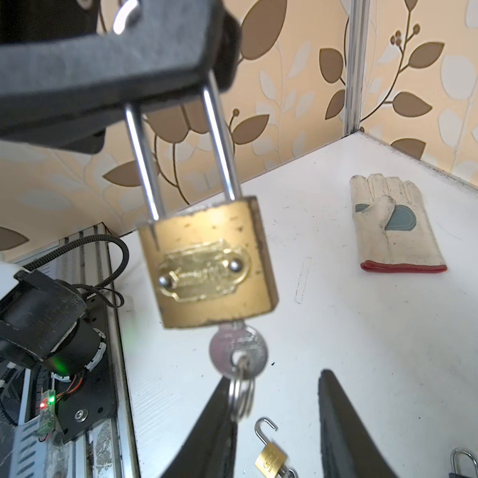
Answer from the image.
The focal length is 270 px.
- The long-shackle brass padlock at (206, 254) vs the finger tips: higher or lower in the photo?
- higher
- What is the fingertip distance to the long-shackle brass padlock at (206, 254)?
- 60mm
